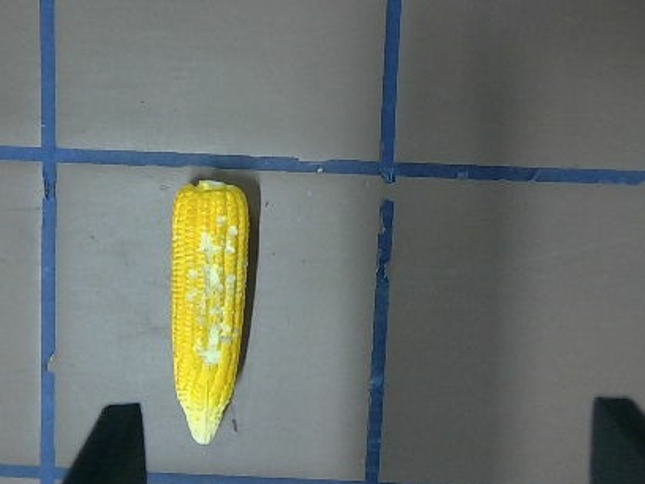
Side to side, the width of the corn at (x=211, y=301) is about 49 mm.
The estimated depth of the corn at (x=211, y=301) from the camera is 481 mm.
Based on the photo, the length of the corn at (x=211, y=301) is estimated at 184 mm.
